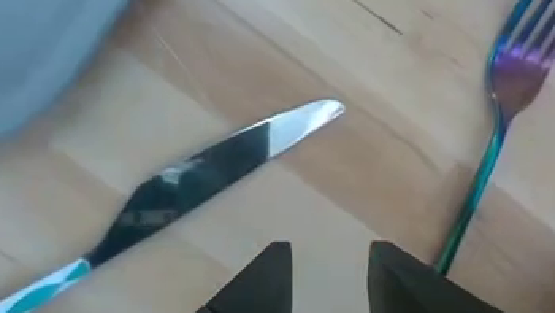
To bring the tool in line with the fork at (505, 105), nudge it right.
Centering the tool tip on the knife at (145, 215) calls for a sideways translation of 6 centimeters left.
In the gripper's forward direction, the gap from the tips to the fork at (505, 105) measures 10 centimeters.
In the tool frame, the up-or-down offset from the tool line to the fork at (505, 105) is 1 centimeter up.
